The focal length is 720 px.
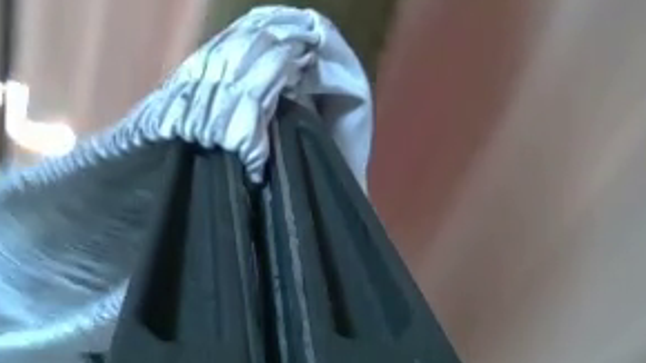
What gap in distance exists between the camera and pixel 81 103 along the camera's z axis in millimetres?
962

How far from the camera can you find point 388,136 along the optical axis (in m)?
0.75

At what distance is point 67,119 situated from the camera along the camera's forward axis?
999mm

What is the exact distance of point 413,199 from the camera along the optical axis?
0.77 meters
